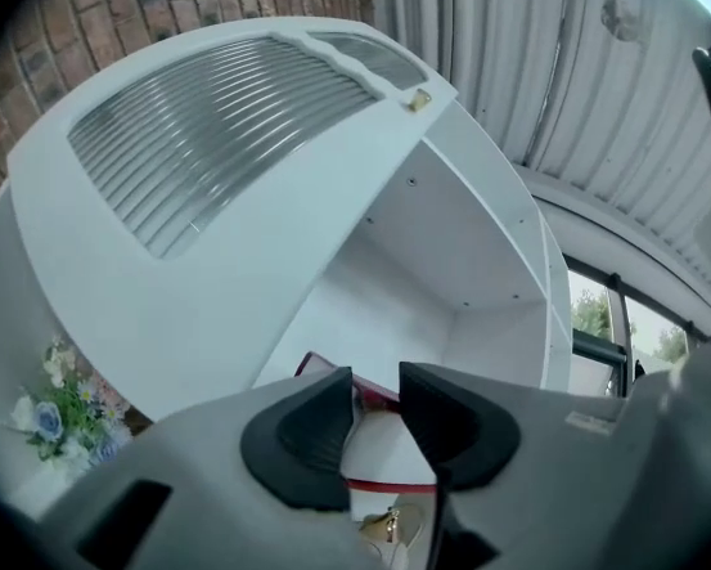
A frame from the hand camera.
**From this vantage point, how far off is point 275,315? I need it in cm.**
8.2 cm.

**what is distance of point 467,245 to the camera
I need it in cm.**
It's 29.6 cm away.

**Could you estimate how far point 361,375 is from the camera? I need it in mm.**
About 358 mm from the camera.

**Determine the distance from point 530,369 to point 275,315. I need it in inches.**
About 16.1 in apart.

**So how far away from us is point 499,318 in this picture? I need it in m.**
The depth is 0.373 m.

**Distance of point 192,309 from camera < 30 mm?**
nope

